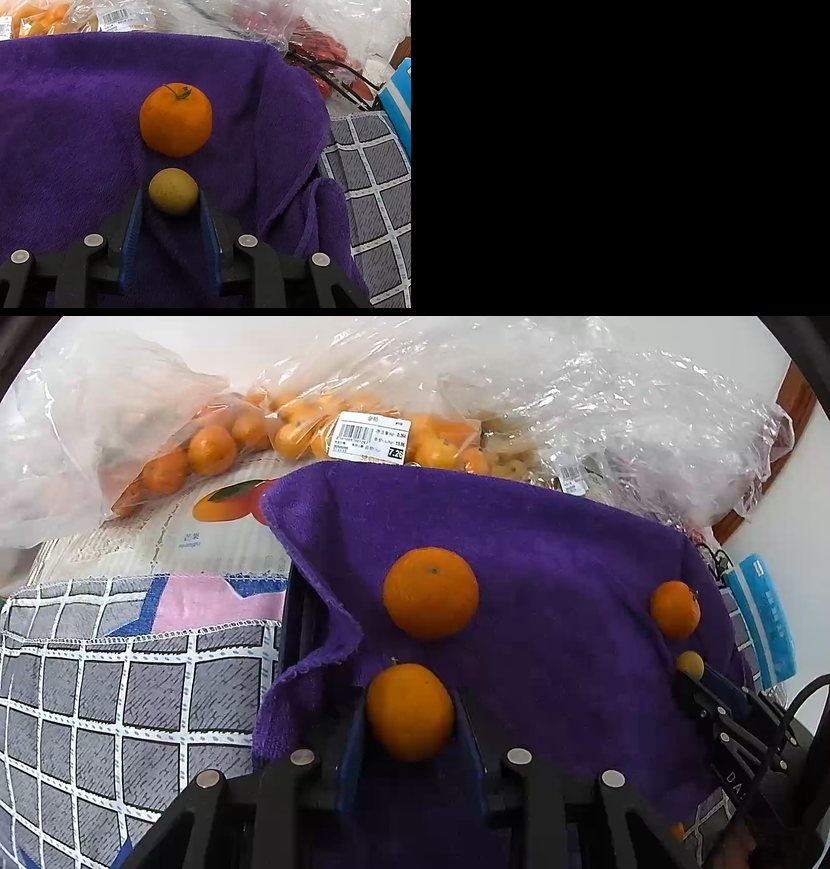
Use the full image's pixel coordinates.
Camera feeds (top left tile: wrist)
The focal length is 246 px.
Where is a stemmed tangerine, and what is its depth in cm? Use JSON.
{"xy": [175, 119], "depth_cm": 12.8}
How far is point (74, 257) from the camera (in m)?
0.07
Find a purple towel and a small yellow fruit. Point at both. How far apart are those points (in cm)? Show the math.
Purple towel: at (71, 109), depth ~ 17.4 cm
Small yellow fruit: at (174, 191), depth ~ 11.4 cm
Gap in the image plane ~ 8.9 cm
Depth gap = 17.4 - 11.4 = 6.0 cm
Distance = sqrt(gap in the image plane**2 + depth gap**2) = sqrt(8.9**2 + 6.0**2) = 10.7 cm
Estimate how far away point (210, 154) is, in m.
0.15
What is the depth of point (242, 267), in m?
0.07
